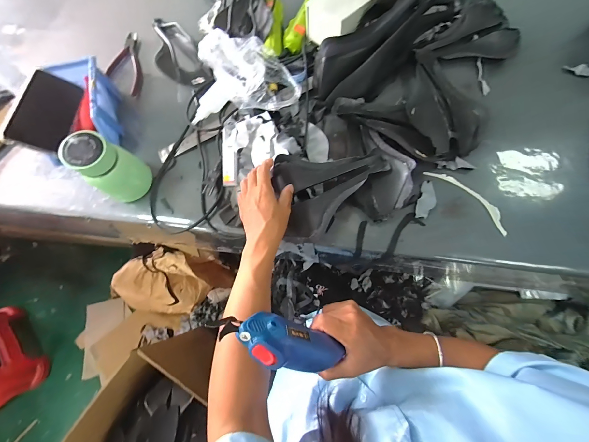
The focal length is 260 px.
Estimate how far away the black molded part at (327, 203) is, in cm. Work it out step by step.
Edges: (271, 170), (386, 169)
True size across the line of sight ≈ 19.8 cm
Size in the image = √((386 − 271)² + (170 − 169)²) = 115 px
Depth = focal length × true size / size in the image = 260 × 19.8 / 115 = 44.8 cm
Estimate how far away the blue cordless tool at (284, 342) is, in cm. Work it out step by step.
Edges: (214, 321), (333, 367)
True size across the line of sight ≈ 13.1 cm
Size in the image = √((333 − 214)² + (367 − 321)²) = 128 px
Depth = focal length × true size / size in the image = 260 × 13.1 / 128 = 26.6 cm
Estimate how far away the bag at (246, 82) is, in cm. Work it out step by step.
Edges: (203, 97), (300, 96)
True size across the line of sight ≈ 18.6 cm
Size in the image = √((300 − 203)² + (97 − 96)²) = 97 px
Depth = focal length × true size / size in the image = 260 × 18.6 / 97 = 49.9 cm
